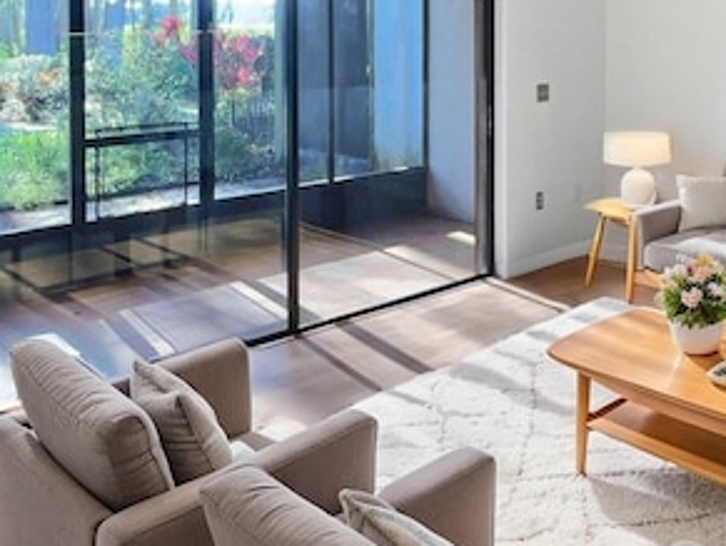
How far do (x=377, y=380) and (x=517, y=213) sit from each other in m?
2.26

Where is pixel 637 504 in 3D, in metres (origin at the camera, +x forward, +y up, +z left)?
(3.36, -0.84, -1.00)

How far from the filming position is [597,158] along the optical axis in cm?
700

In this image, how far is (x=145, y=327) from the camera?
488 cm

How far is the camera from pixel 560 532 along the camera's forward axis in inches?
126

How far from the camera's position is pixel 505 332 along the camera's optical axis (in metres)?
5.34

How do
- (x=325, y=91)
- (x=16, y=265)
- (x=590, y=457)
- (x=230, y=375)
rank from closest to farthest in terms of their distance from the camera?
(x=230, y=375) < (x=590, y=457) < (x=16, y=265) < (x=325, y=91)

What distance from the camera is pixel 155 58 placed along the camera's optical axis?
4627mm

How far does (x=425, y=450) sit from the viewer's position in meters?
3.86

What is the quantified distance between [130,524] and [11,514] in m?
0.62

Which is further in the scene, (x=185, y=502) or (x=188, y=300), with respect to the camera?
(x=188, y=300)

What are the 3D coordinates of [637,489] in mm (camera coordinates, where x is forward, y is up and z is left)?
(3467, -811, -1030)

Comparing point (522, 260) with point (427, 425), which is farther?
point (522, 260)

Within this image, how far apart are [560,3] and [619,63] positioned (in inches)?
27.9

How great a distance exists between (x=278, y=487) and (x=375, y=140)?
4.15 meters

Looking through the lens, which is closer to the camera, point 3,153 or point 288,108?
point 3,153

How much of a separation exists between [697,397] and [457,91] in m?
3.48

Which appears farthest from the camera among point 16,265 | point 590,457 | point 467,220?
point 467,220

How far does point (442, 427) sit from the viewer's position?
4.08m

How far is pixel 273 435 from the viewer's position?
4.01 metres

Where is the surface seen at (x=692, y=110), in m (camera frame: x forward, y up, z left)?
(6.40, 1.13, -2.31)

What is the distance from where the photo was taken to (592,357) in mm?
3601

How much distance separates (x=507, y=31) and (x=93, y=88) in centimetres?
292
